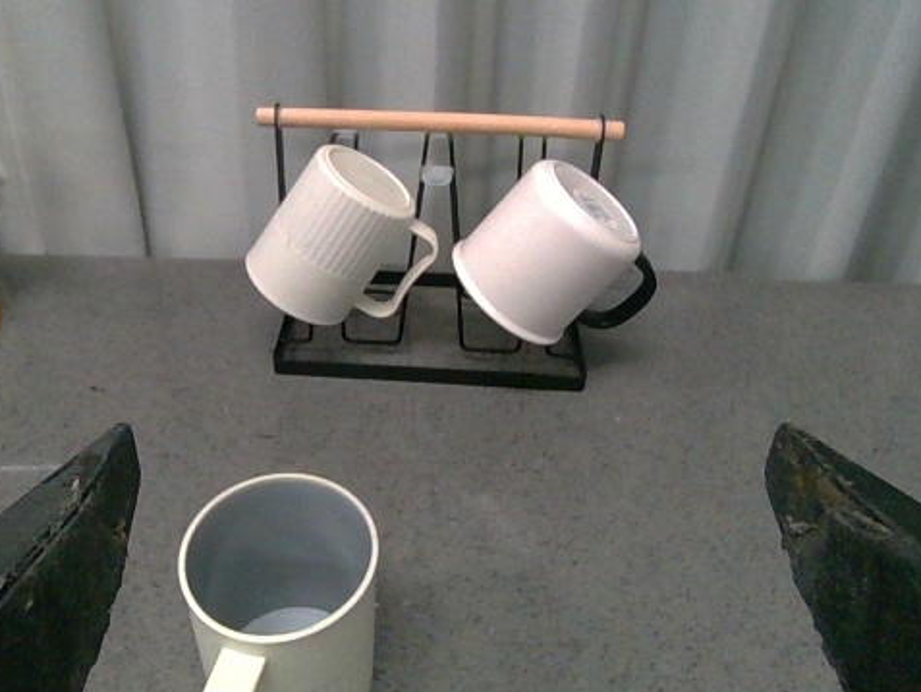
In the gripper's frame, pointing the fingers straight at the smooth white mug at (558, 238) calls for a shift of 10 cm to the right and 14 cm down.
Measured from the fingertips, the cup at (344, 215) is 38 cm away.
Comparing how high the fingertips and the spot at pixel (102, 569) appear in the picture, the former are higher.
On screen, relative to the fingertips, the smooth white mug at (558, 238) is higher.
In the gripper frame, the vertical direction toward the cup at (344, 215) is down.
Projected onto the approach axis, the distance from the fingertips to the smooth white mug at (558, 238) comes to 33 cm.
